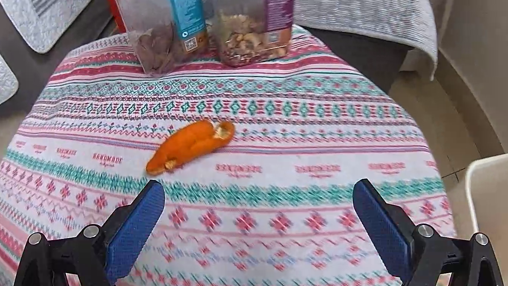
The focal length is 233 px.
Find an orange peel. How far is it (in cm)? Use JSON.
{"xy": [192, 145], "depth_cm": 20.4}
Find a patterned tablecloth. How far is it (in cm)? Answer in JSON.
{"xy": [260, 98], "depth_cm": 24.5}
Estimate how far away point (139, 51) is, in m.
0.25
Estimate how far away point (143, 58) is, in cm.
25.7
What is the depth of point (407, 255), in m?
0.06
